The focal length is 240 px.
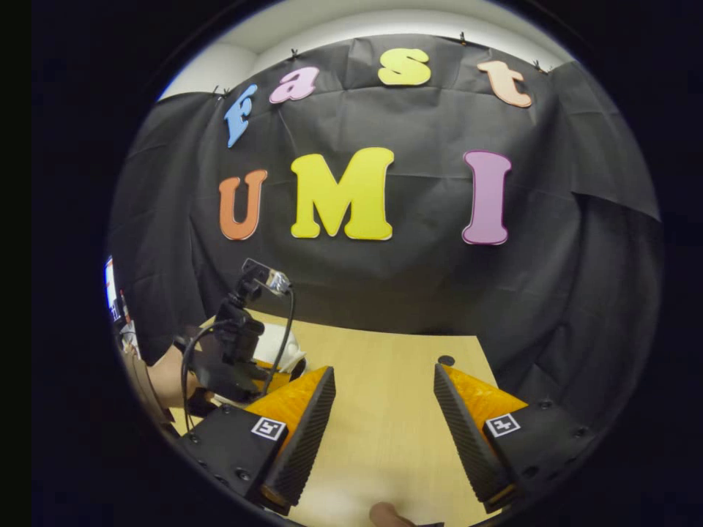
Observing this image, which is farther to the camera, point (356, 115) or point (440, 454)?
point (356, 115)

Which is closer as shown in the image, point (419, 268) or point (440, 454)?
point (440, 454)

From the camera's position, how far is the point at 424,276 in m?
0.712

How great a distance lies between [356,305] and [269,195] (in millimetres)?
530

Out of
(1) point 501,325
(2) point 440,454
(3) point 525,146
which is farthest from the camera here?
(1) point 501,325

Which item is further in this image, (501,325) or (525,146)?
(501,325)

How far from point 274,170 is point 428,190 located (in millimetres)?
523

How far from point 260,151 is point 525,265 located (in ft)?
3.321

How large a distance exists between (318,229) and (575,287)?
37.57 inches

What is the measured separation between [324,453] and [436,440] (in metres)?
0.231

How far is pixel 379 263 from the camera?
2.418 feet

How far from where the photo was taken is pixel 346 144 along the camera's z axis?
670 millimetres

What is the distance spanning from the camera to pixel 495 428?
55 millimetres

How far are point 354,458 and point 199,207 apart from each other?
109.8 cm

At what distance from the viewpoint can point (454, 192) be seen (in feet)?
2.046

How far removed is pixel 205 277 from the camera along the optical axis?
0.967 m

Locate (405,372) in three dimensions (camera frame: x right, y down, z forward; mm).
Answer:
(140, 332, 577)

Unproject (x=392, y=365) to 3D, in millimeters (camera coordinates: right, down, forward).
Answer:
(109, 322, 610)

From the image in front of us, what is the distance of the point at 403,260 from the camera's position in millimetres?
714

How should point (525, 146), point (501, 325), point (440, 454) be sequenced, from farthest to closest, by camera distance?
point (501, 325) > point (525, 146) > point (440, 454)

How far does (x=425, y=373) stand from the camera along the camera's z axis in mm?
562

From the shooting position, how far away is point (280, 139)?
0.733 metres

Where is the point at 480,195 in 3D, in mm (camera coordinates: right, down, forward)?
(363, -237, 603)
